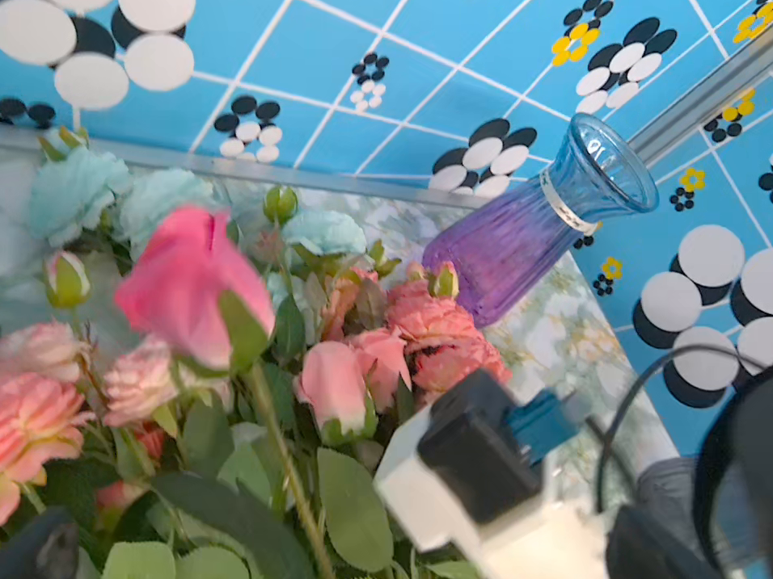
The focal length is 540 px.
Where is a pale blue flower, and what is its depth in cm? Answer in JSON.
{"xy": [76, 185], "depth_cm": 36.9}
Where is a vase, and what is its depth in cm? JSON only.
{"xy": [513, 239], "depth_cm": 51.4}
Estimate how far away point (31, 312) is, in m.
0.365
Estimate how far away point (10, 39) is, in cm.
40.4
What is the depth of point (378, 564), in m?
0.324
